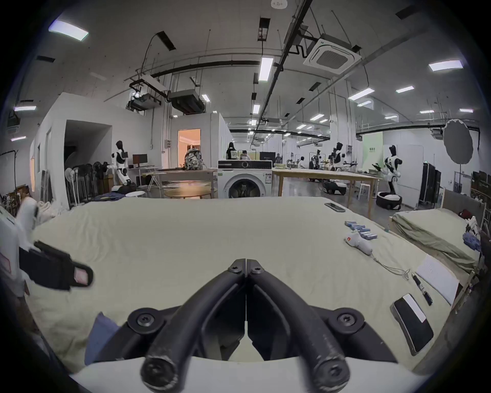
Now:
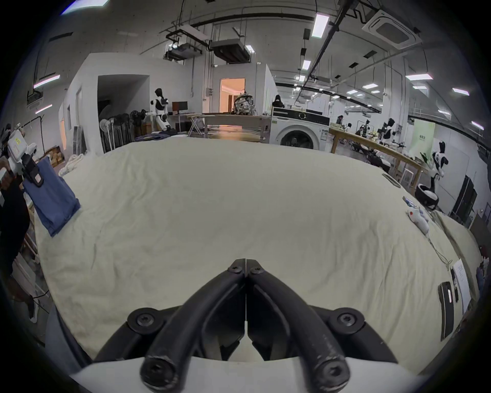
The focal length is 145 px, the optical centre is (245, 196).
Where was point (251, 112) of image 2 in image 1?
[200, 167]
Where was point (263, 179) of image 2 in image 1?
[190, 241]
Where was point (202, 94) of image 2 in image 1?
[161, 146]
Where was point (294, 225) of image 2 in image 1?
[204, 281]
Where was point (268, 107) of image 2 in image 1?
[224, 155]
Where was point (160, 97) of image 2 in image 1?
[121, 150]
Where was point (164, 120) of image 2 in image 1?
[124, 174]
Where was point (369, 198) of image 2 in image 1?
[297, 239]
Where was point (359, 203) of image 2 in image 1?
[282, 247]
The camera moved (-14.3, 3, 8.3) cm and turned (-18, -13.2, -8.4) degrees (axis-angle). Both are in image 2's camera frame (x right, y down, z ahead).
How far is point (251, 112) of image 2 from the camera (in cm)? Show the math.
Same point in image 1: (200, 167)
Lens distortion: too large to triangulate
Depth: about 150.3 cm
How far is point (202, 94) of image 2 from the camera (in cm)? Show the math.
Same point in image 1: (161, 146)
Lens distortion: too large to triangulate
Depth: about 486.4 cm
